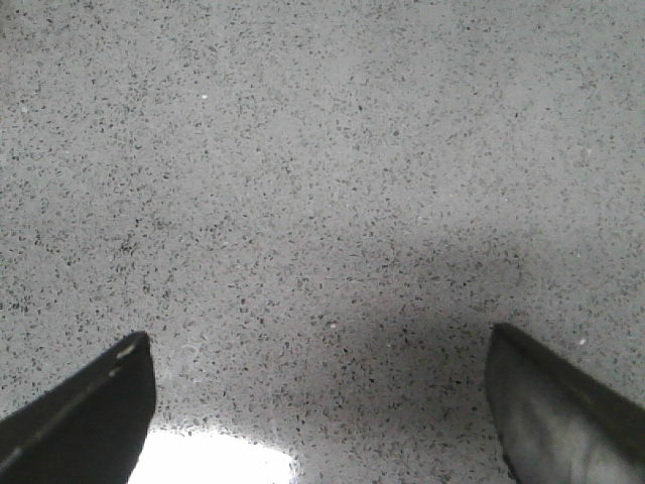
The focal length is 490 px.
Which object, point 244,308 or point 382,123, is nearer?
point 244,308

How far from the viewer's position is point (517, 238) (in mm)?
281

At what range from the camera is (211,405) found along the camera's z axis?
0.839 ft

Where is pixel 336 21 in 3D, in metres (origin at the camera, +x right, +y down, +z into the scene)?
(0.011, -0.133, 0.319)

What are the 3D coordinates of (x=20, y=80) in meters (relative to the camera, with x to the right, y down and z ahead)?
(-0.183, -0.092, 0.306)

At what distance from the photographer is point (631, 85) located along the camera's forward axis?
30.8 centimetres

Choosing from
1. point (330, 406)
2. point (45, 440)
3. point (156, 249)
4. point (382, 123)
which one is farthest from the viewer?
point (382, 123)

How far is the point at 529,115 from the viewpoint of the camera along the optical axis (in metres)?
0.30

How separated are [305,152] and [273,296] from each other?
0.286 feet

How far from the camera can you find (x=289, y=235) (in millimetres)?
280

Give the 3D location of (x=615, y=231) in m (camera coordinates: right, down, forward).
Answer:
(0.167, 0.001, 0.282)

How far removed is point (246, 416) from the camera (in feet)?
0.83

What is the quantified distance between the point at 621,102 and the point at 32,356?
36.6 cm

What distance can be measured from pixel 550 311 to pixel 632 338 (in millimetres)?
44

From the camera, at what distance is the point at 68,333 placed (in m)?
0.27

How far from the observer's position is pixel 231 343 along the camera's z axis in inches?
10.40

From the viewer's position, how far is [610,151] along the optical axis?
11.64 inches

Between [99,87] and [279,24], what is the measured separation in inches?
4.65

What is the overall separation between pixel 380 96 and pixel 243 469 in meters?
0.22

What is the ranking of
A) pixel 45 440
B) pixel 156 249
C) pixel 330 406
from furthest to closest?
pixel 156 249, pixel 330 406, pixel 45 440

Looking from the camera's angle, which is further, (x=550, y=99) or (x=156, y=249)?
(x=550, y=99)

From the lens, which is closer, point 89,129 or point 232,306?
point 232,306

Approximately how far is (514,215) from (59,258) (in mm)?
256
